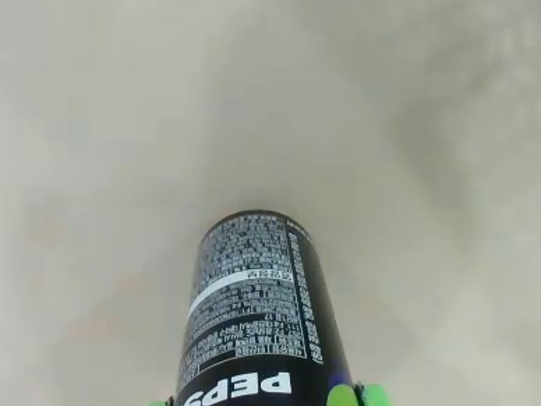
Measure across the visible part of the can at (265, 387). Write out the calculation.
Real size ≈ 4.7 cm
Edge pixels: (178, 393), (350, 382)
Size in the image = sqrt((350 - 178)^2 + (393 - 382)^2) = 172 px
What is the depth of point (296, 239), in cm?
20.8
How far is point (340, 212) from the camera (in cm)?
23.0
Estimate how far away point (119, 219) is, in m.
0.23
